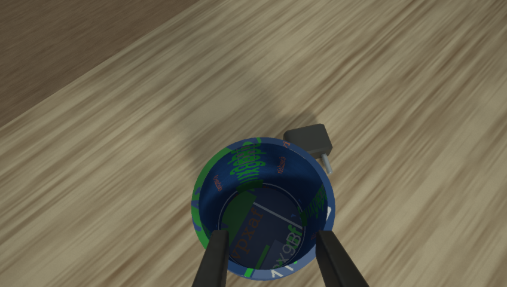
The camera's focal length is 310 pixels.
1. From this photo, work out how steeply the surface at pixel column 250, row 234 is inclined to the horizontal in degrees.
around 0°
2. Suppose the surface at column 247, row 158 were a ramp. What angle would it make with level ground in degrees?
around 89°
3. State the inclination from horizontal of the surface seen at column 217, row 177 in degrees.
around 89°
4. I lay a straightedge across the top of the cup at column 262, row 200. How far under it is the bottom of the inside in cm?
around 6.4 cm
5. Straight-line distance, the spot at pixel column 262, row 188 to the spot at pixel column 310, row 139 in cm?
around 5.2 cm
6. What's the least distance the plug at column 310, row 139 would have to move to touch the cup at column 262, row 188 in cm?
around 1.3 cm
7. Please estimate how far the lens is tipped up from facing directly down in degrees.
around 27°
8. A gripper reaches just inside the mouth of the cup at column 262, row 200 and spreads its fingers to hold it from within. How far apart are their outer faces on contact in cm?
around 6.7 cm
